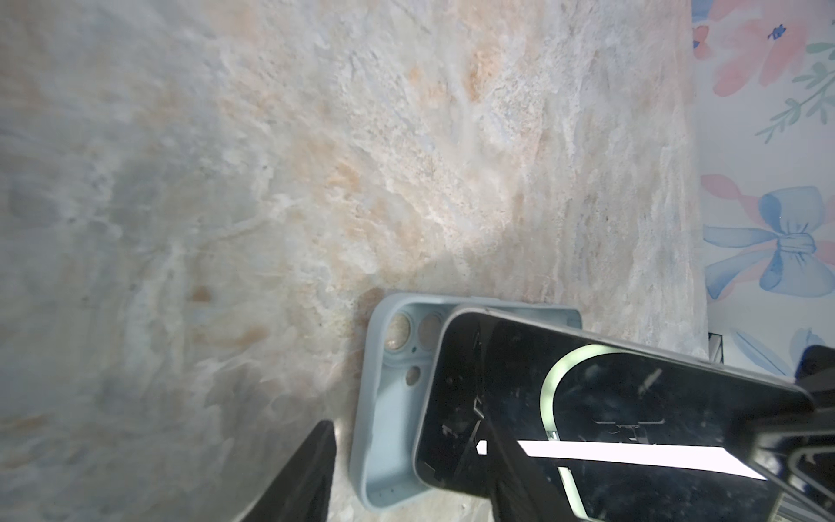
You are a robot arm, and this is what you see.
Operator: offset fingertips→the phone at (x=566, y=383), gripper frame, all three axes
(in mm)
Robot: For the jaws to reach the phone at (x=566, y=383), they need to travel 62 mm to the right, 0 mm up and 20 mm forward.
